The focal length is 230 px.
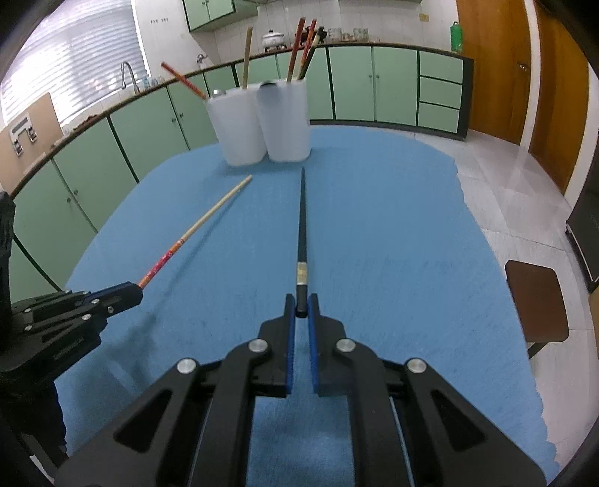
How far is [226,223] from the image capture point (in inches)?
9.99

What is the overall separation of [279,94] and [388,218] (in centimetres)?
20.9

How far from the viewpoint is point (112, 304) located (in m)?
0.123

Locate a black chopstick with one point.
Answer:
[301,225]

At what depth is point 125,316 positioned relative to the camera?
0.180 meters

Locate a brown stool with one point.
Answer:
(539, 304)

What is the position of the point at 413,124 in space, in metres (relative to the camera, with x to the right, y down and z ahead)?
(0.961, -1.027, 1.585)

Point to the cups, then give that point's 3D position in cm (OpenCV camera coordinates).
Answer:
(262, 124), at (-5.6, -17.6, 29.8)

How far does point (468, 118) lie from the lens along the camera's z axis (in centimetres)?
129.9

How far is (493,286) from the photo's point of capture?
0.485 feet

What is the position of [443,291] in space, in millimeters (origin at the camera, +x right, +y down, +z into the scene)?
(115, 37, 157)

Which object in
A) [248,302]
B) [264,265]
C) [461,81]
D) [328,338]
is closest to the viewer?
[328,338]

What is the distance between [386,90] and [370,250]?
1.894m

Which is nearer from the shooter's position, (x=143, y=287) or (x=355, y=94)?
(x=143, y=287)

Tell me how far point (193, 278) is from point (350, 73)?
1977 mm

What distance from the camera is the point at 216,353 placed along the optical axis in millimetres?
151

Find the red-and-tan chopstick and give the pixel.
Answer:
[210, 214]

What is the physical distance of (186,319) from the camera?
17.3cm

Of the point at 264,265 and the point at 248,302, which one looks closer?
the point at 248,302

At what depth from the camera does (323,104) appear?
1763 millimetres

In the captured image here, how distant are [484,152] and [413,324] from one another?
81.07 inches
